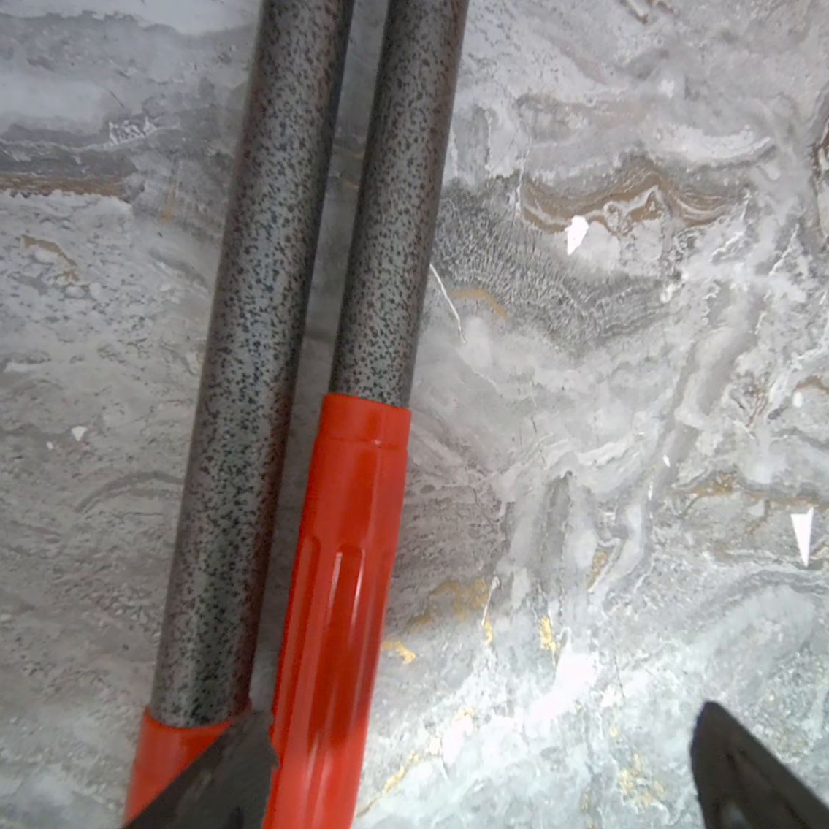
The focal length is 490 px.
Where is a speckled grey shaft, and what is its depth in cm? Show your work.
Location: (402, 172)
Edge pixels: (360, 192), (437, 204)
Size in pixels = √((437 - 360)² + (204 - 192)²) = 78 px
Real size ≈ 2.0 cm
Depth = focal length · real size / size in pixels = 490 · 2.0 / 78 = 12.6 cm
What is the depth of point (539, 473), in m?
0.160
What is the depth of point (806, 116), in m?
0.184
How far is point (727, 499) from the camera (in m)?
0.174
